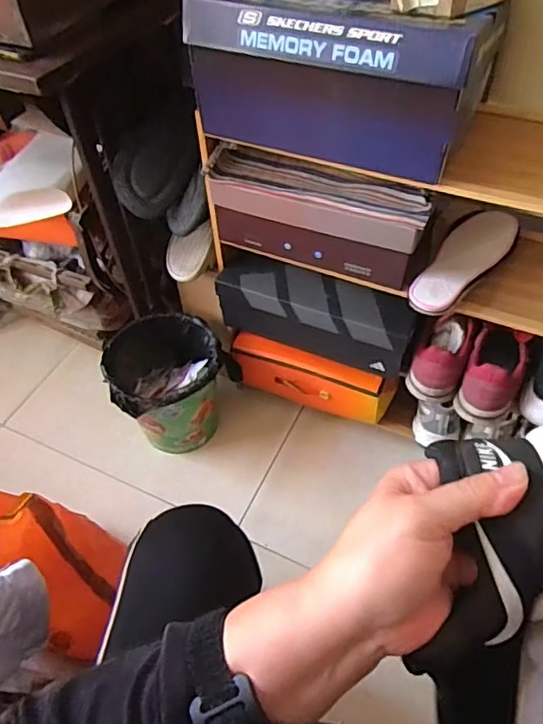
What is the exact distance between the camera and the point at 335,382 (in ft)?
3.594

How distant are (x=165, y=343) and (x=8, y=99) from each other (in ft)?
1.772

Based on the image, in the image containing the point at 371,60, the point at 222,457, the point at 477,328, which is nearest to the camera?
the point at 371,60

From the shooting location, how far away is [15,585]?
0.601 m

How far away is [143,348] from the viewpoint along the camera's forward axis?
44.56 inches

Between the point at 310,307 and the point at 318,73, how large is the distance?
372 mm

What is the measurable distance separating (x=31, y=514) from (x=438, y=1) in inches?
30.22

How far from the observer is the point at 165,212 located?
0.970 m

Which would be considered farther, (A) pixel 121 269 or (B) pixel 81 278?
(B) pixel 81 278

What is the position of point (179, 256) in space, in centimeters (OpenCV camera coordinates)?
(-16.8, -19.3, 100.4)

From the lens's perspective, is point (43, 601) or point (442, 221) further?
point (442, 221)

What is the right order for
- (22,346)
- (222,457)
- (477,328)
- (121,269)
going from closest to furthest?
(477,328)
(121,269)
(222,457)
(22,346)

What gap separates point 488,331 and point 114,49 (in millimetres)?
721

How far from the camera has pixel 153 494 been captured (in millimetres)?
1105

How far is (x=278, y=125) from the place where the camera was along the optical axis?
73.6 cm

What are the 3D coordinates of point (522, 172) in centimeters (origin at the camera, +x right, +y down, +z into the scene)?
(34.2, -25.7, 74.8)

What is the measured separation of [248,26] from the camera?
2.085 ft

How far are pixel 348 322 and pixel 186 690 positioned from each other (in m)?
0.681

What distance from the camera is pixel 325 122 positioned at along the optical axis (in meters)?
0.706

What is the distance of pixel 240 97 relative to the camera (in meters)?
0.724

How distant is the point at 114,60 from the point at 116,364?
1.775ft

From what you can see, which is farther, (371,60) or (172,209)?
(172,209)

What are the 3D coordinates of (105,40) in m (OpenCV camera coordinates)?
(-0.238, -0.462, 0.790)
